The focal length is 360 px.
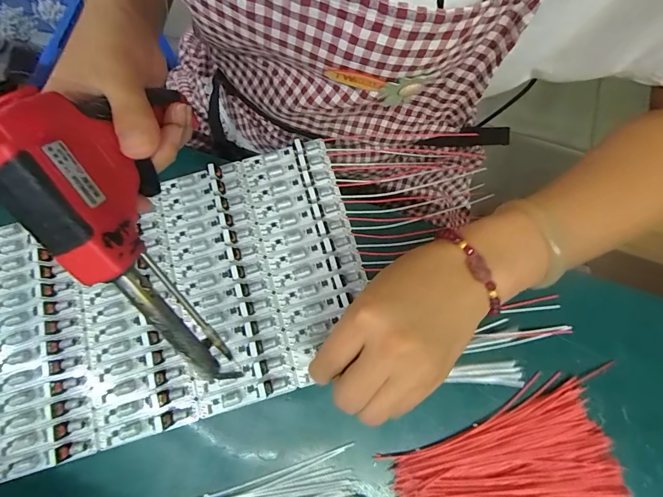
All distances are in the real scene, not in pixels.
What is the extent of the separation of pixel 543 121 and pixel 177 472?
4.560 feet

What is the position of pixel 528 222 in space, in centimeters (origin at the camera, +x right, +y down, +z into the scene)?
(12.6, -1.7, 22.7)

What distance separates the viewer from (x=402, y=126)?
0.317 m

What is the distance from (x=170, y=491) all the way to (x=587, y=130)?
1367mm

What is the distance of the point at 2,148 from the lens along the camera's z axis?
141 millimetres

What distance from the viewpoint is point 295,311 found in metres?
0.291

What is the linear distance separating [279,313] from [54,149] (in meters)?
0.183

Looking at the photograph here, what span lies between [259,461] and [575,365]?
247 millimetres

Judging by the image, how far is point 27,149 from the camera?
0.483ft

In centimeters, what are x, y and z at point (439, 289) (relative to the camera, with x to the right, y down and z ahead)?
(6.3, 2.3, 21.0)

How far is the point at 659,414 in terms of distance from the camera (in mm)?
272

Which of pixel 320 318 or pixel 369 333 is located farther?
pixel 320 318

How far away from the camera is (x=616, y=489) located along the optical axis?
25.7 centimetres

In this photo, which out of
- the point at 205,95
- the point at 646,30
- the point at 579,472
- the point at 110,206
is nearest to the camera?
the point at 110,206

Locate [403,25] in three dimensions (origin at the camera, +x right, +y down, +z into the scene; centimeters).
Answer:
(3.8, -11.9, 18.2)

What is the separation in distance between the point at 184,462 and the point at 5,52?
5.069 feet

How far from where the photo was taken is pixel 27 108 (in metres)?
0.155

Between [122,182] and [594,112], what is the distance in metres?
1.380

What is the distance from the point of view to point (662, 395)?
274 millimetres

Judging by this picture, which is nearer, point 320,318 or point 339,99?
point 339,99

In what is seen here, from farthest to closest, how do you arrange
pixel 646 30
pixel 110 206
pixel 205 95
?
pixel 205 95, pixel 646 30, pixel 110 206

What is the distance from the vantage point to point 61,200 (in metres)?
0.156
